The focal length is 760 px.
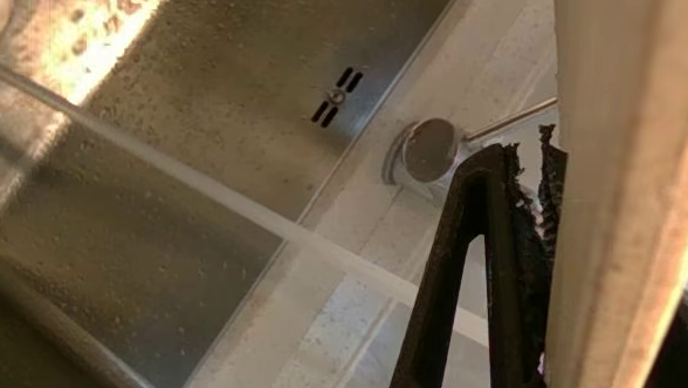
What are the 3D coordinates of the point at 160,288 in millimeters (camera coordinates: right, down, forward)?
(-124, 65, 542)

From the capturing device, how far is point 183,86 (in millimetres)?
588

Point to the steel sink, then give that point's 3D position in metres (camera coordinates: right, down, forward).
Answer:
(204, 80), at (-0.102, -0.085, 0.586)

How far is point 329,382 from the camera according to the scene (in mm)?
578

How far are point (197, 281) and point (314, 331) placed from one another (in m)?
0.102

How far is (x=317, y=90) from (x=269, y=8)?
0.081 metres

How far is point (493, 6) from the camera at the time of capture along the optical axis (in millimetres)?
584

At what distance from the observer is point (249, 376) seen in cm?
54.7

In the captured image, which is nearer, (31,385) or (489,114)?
(31,385)

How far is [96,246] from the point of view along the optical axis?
56.2 cm

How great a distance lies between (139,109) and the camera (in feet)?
1.932

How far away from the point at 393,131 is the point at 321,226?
8.7 centimetres

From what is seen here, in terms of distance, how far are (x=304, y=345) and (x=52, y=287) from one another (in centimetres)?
18.1

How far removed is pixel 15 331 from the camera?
1.728ft

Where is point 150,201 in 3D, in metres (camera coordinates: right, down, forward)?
(-0.136, 0.005, 0.565)

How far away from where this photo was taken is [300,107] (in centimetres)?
56.3
